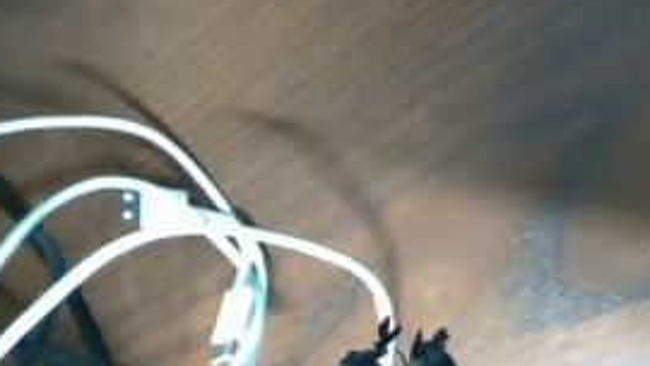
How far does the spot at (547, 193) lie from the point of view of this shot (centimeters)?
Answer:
21.3
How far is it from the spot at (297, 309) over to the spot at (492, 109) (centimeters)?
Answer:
8.4
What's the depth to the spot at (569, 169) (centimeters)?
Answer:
21.1
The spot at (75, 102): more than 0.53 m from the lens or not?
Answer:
No.
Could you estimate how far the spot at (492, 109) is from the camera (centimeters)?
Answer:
22.1
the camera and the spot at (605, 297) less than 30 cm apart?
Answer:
Yes.
